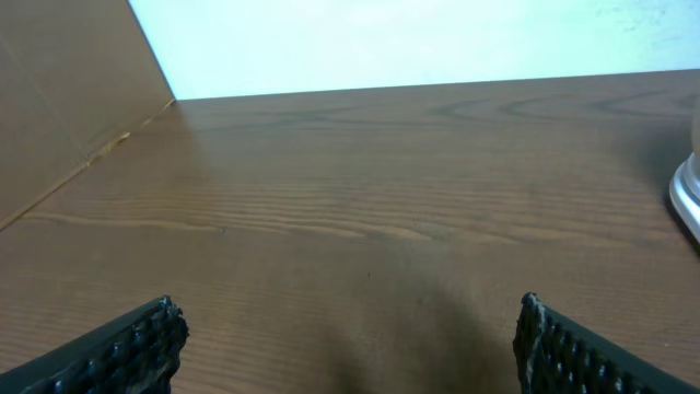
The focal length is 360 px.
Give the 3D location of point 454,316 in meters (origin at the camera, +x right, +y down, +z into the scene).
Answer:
(0.073, 0.087, 0.256)

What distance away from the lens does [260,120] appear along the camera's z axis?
56.2cm

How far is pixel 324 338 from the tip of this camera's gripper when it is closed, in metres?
0.176

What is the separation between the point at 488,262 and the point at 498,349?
7.5 centimetres

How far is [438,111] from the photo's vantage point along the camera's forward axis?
19.88 inches

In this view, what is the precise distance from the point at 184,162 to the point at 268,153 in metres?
0.124

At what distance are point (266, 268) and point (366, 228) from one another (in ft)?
0.326

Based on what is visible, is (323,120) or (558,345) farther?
(323,120)

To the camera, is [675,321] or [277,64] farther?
[277,64]

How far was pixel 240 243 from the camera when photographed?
348 mm

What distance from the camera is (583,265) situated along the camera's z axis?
273 mm

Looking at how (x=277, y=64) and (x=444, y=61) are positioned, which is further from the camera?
(x=277, y=64)

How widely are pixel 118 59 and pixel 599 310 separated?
0.707 metres

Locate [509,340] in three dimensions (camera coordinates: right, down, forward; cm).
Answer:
(10.4, 9.7, 23.7)

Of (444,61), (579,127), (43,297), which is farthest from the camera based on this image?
(444,61)

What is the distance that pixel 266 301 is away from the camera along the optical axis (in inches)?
11.38

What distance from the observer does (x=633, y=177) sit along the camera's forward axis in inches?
13.47

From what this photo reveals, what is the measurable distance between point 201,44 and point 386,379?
1.995ft

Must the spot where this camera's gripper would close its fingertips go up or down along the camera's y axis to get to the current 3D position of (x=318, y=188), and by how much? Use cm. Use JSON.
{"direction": "up", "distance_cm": 4.3}

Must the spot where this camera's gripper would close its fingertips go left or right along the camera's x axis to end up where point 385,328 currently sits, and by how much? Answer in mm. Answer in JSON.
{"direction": "right", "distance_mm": 24}

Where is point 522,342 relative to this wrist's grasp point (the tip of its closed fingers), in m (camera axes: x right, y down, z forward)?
(0.047, 0.006, 0.002)

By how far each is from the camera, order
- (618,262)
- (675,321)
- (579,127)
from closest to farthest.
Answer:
1. (675,321)
2. (618,262)
3. (579,127)

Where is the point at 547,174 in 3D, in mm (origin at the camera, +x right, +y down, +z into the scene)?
(199, -23, 363)

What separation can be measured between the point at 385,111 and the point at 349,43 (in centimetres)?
13.2

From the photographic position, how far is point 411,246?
1.026ft

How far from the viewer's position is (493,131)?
44.1 cm

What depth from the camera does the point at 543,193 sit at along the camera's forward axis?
341 mm
